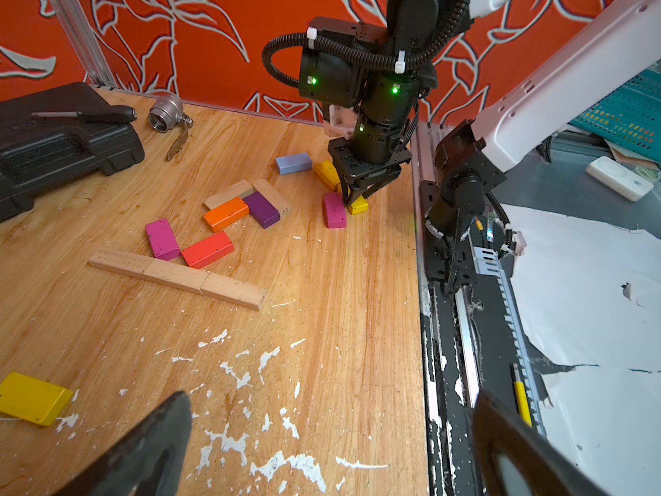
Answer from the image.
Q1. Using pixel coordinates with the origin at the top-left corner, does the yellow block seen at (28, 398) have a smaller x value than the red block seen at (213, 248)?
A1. yes

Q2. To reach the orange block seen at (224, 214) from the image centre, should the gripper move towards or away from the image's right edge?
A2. away from

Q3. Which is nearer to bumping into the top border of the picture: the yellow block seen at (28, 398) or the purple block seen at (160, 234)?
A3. the purple block

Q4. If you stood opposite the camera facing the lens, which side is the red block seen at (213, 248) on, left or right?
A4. right

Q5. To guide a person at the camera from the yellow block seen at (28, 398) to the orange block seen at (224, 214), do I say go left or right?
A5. right

